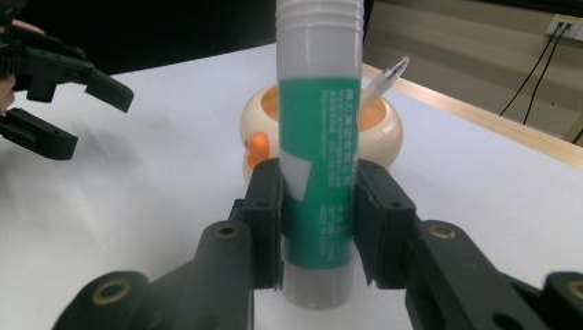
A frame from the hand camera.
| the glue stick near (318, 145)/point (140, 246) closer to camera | the glue stick near (318, 145) |
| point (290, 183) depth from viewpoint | 9.2 cm |
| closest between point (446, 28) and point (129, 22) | point (129, 22) |
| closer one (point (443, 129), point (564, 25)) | point (443, 129) |
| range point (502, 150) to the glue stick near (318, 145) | 32.7 cm |
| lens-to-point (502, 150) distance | 32.4 cm |
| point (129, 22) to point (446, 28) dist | 131.0 cm |
